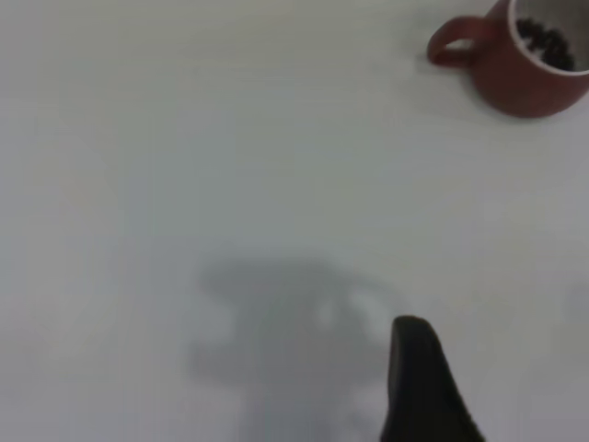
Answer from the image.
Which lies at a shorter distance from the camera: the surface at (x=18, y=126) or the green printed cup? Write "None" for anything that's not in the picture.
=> None
